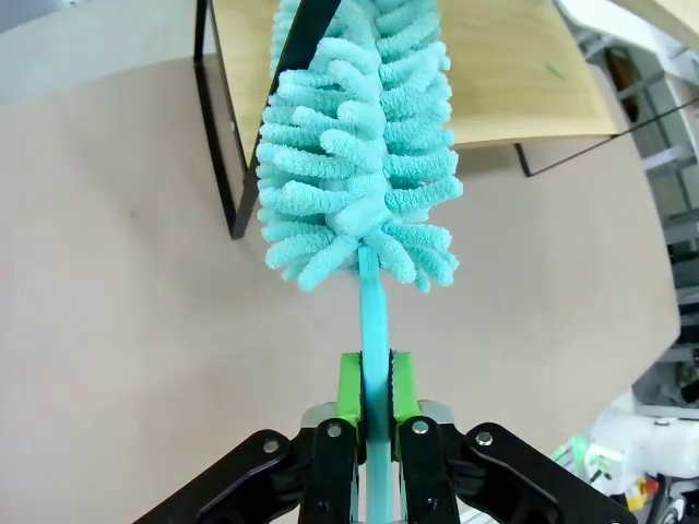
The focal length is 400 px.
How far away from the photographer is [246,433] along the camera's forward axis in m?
0.344

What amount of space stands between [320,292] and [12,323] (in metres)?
0.317

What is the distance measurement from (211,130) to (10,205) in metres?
0.230

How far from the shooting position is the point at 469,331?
43.9 centimetres

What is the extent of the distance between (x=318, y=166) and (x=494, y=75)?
0.256m

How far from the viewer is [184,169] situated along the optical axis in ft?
1.173

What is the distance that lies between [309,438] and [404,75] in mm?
119

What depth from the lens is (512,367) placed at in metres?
0.455

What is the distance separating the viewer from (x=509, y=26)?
1.031ft

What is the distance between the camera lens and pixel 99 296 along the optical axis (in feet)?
1.037

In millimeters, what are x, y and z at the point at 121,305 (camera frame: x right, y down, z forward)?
(-210, 34, 322)

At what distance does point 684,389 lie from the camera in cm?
189.6

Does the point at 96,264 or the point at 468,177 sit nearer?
the point at 96,264

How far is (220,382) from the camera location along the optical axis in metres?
0.344

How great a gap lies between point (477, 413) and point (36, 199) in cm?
53.5

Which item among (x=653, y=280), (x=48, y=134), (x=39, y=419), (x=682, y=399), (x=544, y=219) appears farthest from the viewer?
(x=682, y=399)

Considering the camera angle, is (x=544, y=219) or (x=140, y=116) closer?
(x=140, y=116)

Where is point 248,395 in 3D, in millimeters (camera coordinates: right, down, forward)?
(-96, 120, 351)

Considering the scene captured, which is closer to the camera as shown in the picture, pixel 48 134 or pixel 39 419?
pixel 39 419

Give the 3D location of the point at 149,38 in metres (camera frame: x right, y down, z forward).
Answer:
(-0.773, -0.880, 1.206)

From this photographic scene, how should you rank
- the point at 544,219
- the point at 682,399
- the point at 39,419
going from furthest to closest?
1. the point at 682,399
2. the point at 544,219
3. the point at 39,419

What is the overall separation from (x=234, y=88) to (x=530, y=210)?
42.4 cm

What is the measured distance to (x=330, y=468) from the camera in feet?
0.294
